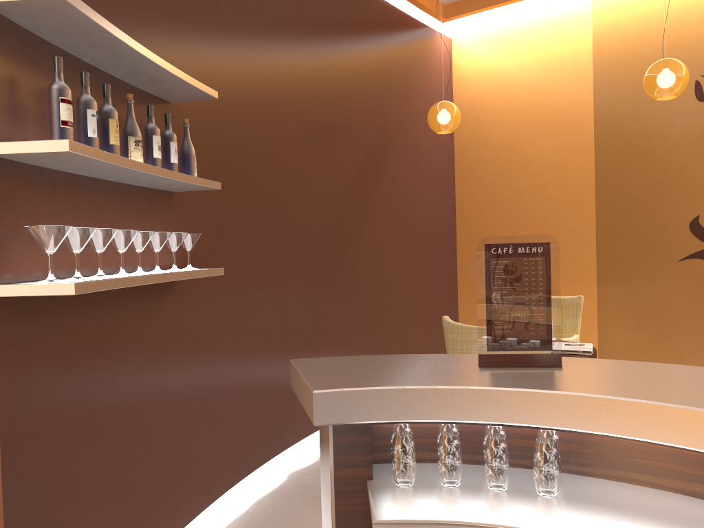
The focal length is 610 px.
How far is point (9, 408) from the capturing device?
6.15 feet

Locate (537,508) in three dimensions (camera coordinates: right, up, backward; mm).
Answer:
(469, -617, -1538)

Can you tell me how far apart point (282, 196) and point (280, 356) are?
43.7 inches

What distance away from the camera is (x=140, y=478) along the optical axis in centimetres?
270

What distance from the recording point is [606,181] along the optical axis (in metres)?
5.89

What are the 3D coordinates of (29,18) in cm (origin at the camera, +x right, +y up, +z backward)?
(-102, 77, -193)

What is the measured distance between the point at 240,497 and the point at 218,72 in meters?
2.53

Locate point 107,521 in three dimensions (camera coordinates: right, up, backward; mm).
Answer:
(-977, -1029, -2437)

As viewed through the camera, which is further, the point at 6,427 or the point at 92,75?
the point at 92,75

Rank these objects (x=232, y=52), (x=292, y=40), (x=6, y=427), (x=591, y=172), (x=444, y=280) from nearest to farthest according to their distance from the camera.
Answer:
(x=6, y=427)
(x=232, y=52)
(x=292, y=40)
(x=591, y=172)
(x=444, y=280)

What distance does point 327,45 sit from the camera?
16.0 ft

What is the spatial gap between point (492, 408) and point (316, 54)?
12.2ft

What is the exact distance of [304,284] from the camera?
4.51 m

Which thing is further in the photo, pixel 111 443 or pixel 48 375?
pixel 111 443

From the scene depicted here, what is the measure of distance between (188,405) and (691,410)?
2.41 m

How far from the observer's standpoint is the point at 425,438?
6.16 ft

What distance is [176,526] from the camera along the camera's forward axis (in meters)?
3.01

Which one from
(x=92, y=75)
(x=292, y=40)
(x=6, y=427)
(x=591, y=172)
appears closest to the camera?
(x=6, y=427)

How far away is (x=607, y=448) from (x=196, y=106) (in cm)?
261

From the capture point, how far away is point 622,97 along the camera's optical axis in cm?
578

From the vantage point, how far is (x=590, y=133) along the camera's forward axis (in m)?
5.97

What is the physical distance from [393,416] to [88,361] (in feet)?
4.24

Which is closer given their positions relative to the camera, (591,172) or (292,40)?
(292,40)
